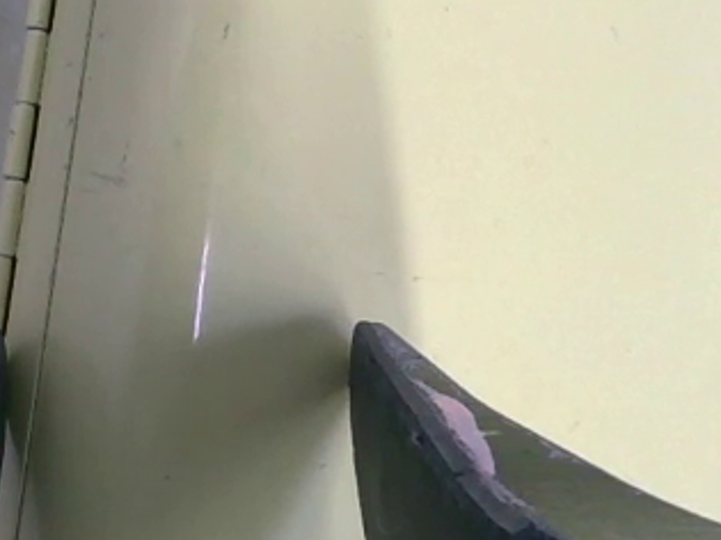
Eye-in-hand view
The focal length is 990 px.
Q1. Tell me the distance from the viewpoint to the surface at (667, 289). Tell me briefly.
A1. 20.0 cm or so.

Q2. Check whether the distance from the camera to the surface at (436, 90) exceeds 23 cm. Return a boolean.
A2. false

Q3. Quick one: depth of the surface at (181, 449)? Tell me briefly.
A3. Estimated at 13.6 cm.

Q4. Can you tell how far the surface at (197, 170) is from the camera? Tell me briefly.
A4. That's 13.8 cm.

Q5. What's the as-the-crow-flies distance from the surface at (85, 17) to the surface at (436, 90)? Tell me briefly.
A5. Roughly 5.8 cm in a straight line.

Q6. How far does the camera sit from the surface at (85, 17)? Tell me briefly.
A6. Maybe 14.0 cm.

